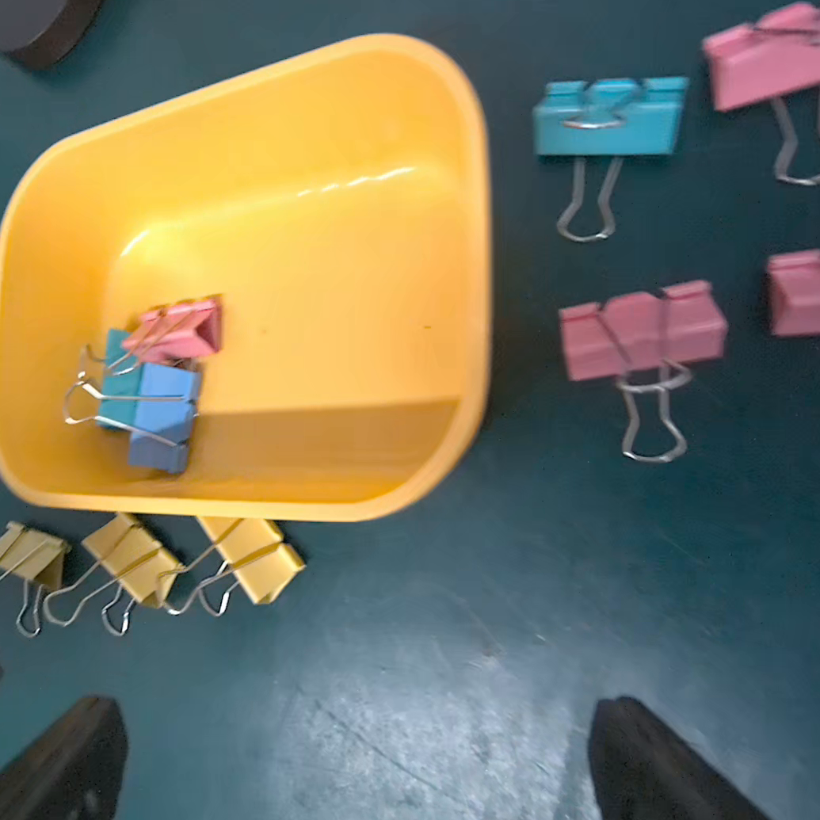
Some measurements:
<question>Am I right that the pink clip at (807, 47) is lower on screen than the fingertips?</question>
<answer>no</answer>
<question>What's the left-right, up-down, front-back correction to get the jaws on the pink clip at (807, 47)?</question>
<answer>6.3 inches right, 4.6 inches up, 6.4 inches forward</answer>
